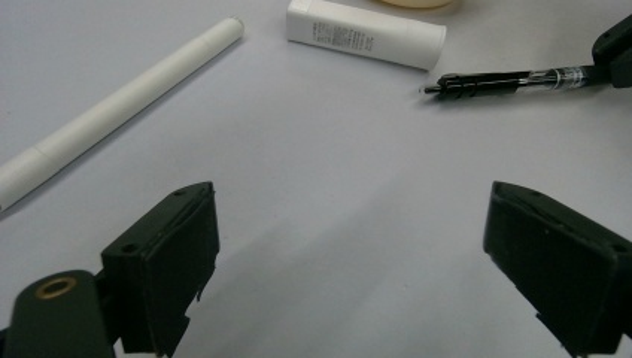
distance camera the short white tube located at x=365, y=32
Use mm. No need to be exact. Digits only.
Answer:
178
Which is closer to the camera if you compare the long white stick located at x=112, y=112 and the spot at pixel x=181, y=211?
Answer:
spot at pixel x=181, y=211
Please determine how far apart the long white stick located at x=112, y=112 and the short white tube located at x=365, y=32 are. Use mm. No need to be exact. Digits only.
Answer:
134
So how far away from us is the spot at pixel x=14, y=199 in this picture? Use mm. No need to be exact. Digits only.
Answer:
123
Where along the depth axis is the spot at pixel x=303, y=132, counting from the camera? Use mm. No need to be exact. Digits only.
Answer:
161
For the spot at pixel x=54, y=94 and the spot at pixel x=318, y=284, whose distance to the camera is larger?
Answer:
spot at pixel x=54, y=94
